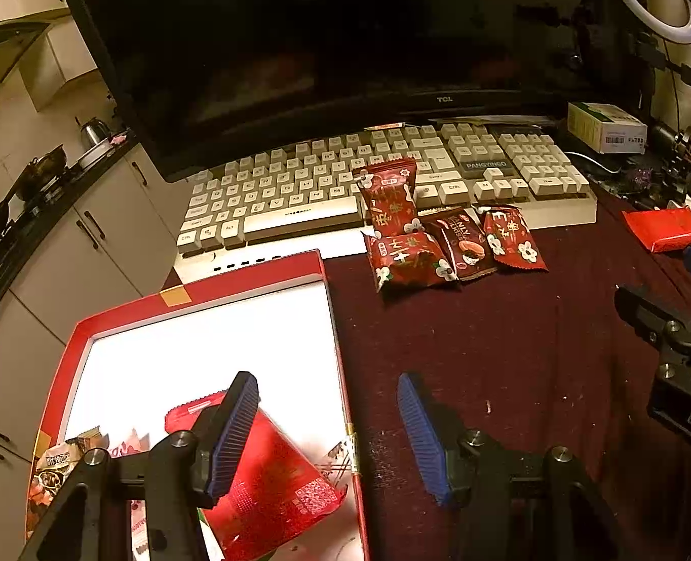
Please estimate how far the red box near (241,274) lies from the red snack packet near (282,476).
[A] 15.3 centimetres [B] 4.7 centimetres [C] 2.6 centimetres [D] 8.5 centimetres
A
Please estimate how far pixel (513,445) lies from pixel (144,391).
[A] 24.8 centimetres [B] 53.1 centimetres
A
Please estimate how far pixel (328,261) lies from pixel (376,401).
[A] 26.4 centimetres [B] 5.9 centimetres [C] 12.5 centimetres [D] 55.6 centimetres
C
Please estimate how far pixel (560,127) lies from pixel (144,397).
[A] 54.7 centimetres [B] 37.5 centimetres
A
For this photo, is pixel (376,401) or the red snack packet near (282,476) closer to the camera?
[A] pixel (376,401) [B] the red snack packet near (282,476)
B
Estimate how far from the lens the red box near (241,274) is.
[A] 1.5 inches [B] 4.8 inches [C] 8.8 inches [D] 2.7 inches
C
